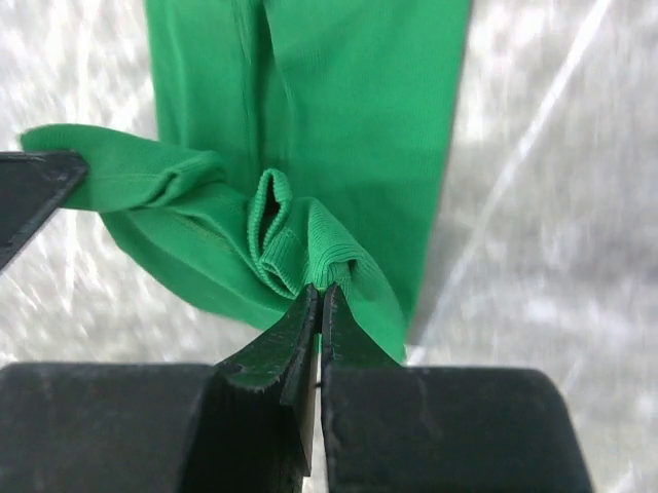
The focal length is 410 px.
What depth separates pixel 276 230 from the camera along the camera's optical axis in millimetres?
185

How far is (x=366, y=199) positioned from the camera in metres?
0.223

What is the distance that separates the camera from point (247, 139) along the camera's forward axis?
23.4cm

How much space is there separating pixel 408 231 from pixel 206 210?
0.346 ft

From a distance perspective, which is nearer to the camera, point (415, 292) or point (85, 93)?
point (415, 292)

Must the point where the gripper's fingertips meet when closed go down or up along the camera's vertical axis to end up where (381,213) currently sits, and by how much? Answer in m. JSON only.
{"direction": "up", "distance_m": 0.036}

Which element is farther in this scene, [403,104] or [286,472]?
[403,104]

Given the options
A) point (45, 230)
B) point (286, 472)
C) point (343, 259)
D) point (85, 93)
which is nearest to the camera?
point (286, 472)

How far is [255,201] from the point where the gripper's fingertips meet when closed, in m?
0.070

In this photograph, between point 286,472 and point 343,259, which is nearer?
point 286,472

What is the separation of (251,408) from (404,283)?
0.187m

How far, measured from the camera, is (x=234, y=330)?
288 millimetres

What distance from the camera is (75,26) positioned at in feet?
0.896

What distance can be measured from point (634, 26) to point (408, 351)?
0.191 meters

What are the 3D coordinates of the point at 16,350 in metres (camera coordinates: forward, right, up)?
(0.399, -0.320, -0.106)

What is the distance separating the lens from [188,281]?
236 mm

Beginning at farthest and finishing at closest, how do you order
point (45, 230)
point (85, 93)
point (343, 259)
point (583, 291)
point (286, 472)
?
point (45, 230), point (85, 93), point (583, 291), point (343, 259), point (286, 472)

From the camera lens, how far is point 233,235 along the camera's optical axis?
0.608ft

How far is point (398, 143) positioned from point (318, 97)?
0.050 meters

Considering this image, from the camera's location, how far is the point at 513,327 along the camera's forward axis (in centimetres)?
21.6

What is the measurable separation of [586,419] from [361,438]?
0.785ft

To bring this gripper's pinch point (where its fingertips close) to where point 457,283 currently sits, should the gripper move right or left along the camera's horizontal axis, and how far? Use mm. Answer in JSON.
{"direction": "right", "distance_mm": 71}

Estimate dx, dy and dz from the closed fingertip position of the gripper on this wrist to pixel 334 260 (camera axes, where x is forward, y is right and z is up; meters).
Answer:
(0.014, 0.004, 0.012)

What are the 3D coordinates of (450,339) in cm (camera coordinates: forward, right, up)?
(23.1, 6.5, -5.4)

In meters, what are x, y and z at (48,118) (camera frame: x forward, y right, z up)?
(0.304, -0.219, 0.096)

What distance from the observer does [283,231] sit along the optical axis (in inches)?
7.30

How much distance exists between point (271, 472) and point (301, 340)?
35mm
